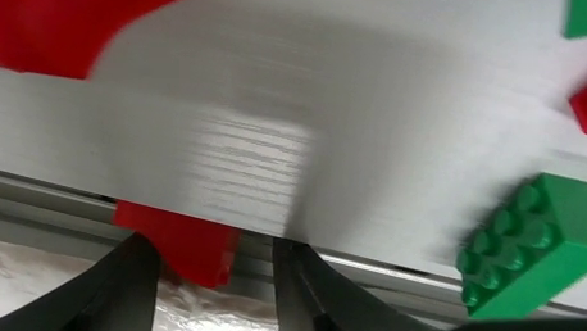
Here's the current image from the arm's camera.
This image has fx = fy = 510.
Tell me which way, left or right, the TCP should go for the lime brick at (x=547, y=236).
Right
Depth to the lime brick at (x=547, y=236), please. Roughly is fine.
Approximately 87 millimeters
